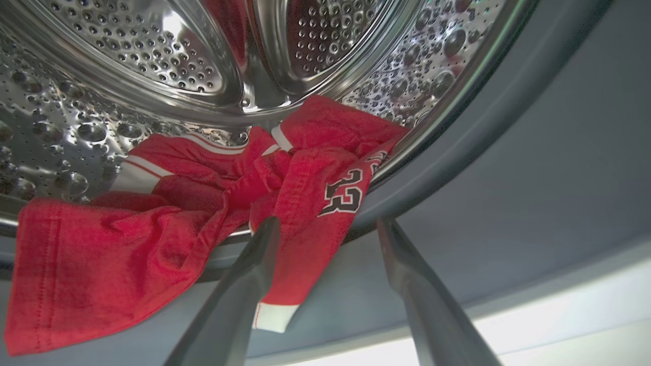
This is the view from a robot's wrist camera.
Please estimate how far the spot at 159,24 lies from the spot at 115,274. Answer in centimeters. Straight line: 29.4 cm.
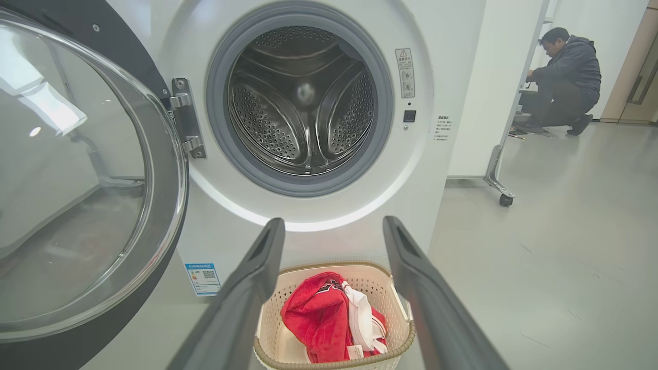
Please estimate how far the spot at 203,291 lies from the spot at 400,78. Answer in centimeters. Straight line: 63.3 cm.
